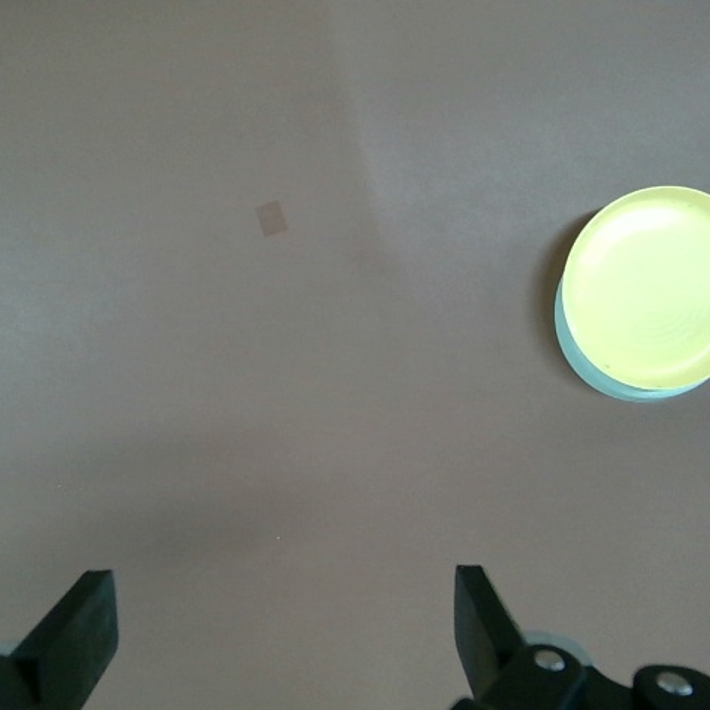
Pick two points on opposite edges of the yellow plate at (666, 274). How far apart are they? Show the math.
Real size ≈ 18.3 cm
Edge pixels: (664, 187), (664, 388)
Apparent size = 388 − 187 = 201 px
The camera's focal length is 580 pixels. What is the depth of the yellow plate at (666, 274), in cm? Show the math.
Distance from the camera = focal length × real size ÷ apparent size = 580 × 18.3 ÷ 201 = 52.8 cm
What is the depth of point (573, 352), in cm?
54.0
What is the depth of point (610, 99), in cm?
53.3
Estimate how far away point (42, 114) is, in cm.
54.2
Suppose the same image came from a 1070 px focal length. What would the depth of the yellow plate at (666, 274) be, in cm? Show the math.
Distance from the camera = focal length × real size ÷ apparent size = 1070 × 18.3 ÷ 201 = 97.4 cm
